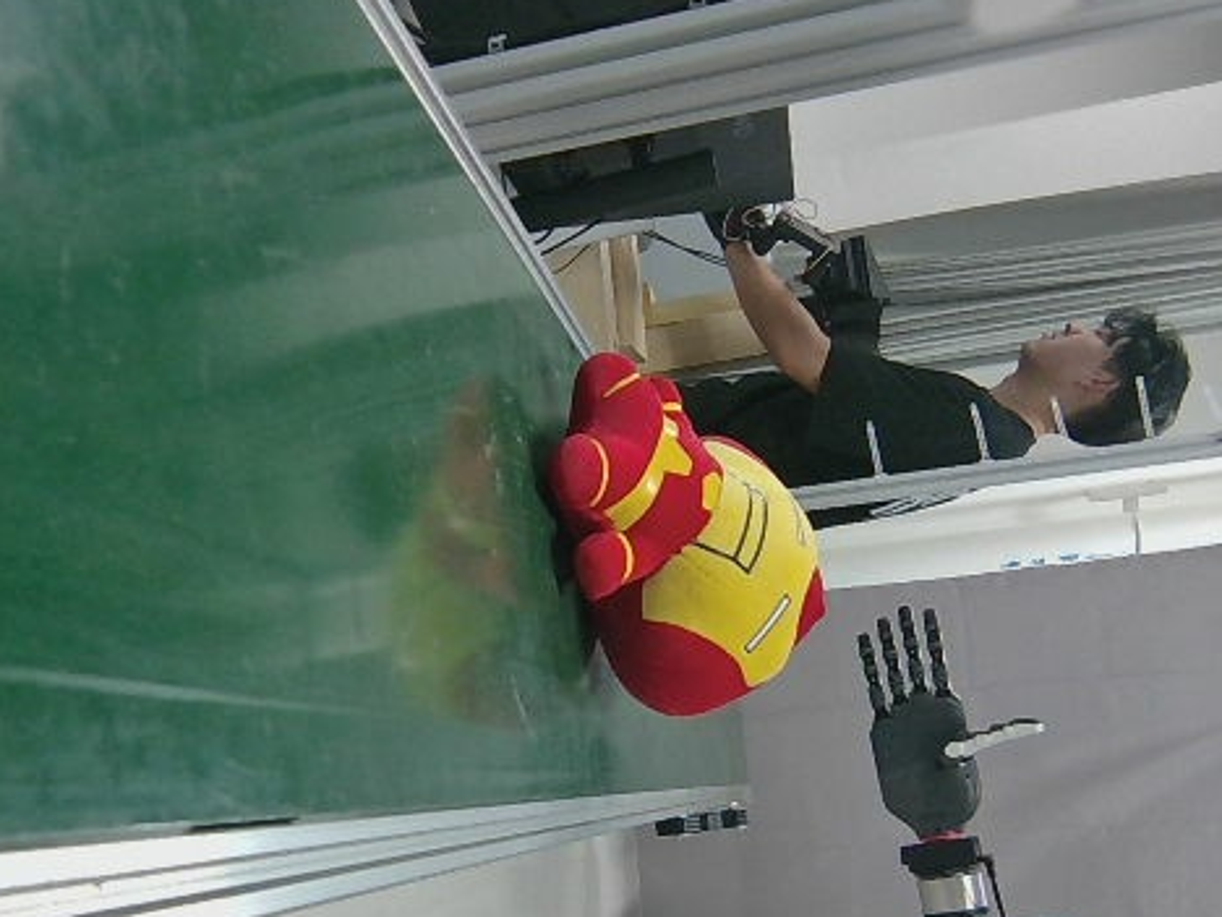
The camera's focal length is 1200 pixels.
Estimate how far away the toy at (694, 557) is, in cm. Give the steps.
Actual size: about 18.9 cm
Endpoints: (616, 353), (747, 692)
Apparent size = sqrt((747 - 616)^2 + (692 - 353)^2) = 363 px
Distance from the camera = focal length * actual size / apparent size = 1200 * 18.9 / 363 = 62.5 cm
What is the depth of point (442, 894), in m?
0.945
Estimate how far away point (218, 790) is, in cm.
23.3
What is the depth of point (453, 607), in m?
0.396
